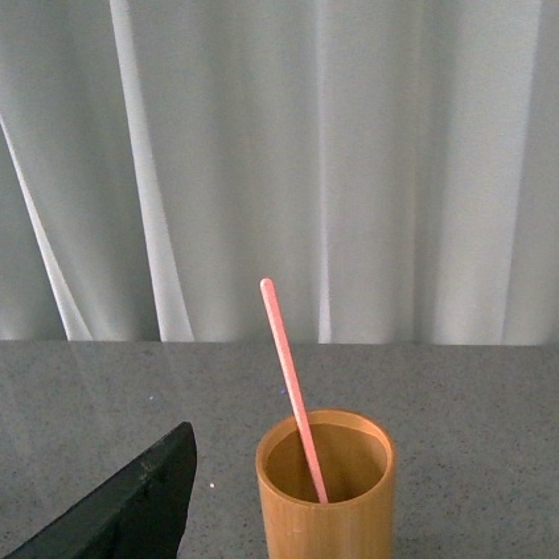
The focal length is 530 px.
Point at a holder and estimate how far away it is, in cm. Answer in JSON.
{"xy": [325, 543], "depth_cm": 28.9}
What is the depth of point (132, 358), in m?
0.633
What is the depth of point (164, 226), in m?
0.574
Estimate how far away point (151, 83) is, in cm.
49.3
